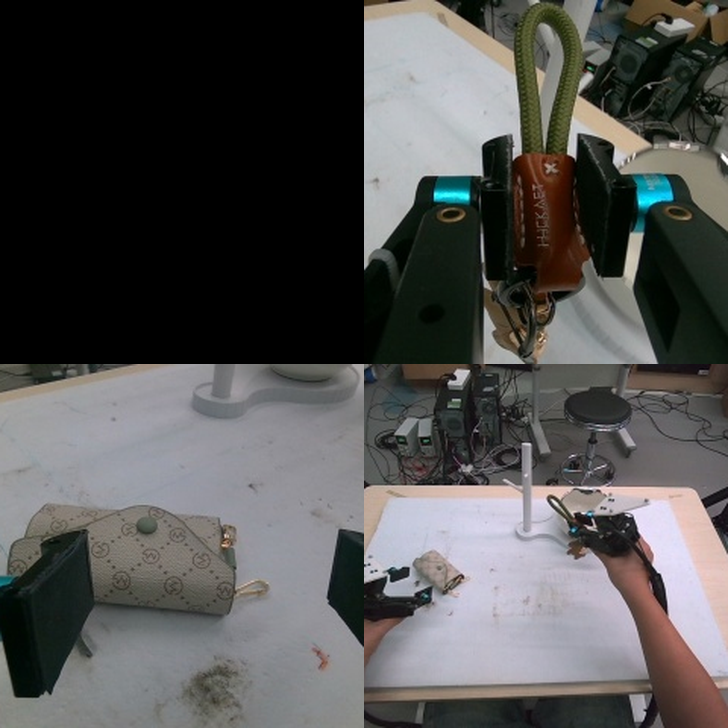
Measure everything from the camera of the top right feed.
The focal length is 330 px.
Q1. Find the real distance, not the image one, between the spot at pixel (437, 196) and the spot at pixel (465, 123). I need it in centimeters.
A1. Somewhere around 30.0 centimeters.

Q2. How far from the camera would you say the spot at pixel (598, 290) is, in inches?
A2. The camera is 10.0 inches from the spot at pixel (598, 290).

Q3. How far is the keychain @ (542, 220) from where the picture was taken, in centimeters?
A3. The camera is 9.9 centimeters from the keychain @ (542, 220).

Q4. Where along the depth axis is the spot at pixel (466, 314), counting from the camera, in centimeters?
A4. The camera is 4.9 centimeters from the spot at pixel (466, 314).

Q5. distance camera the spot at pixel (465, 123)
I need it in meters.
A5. Around 0.371 meters.

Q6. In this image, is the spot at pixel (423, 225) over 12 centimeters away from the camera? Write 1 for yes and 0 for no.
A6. 0

